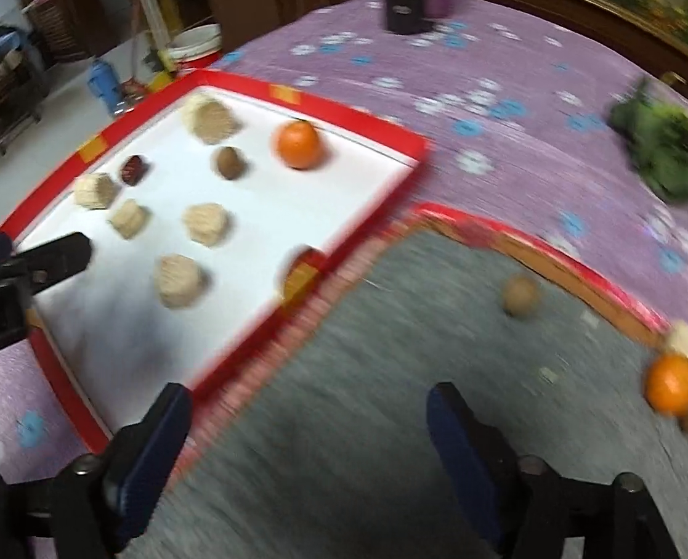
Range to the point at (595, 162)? 26.0 centimetres
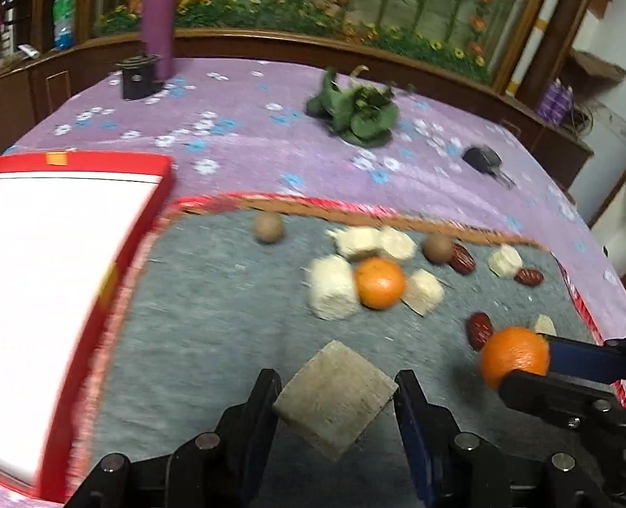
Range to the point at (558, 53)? 101.1 centimetres
